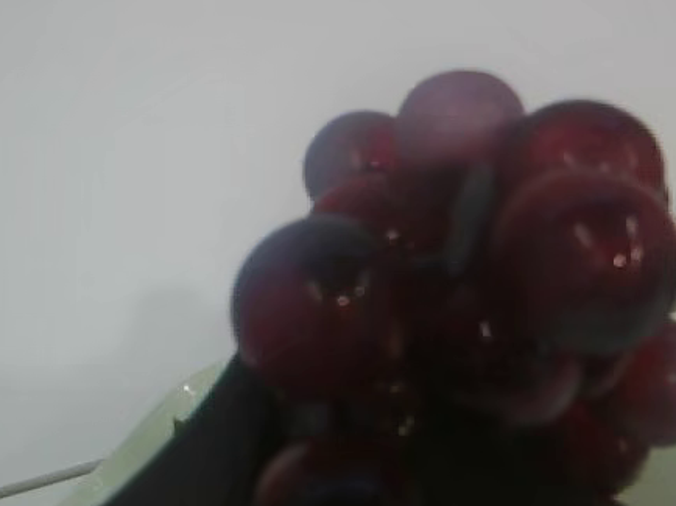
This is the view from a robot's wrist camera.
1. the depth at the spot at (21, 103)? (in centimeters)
42.2 centimeters or so.
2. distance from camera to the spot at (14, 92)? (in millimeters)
It's 429 millimeters away.
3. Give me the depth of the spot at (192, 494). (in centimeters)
Looks like 7.8 centimeters.
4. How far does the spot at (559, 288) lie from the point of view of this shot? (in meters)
The camera is 0.079 meters from the spot at (559, 288).
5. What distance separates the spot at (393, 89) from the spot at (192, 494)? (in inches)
About 14.4 inches, straight-line.
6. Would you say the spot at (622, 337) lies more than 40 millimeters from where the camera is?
Yes
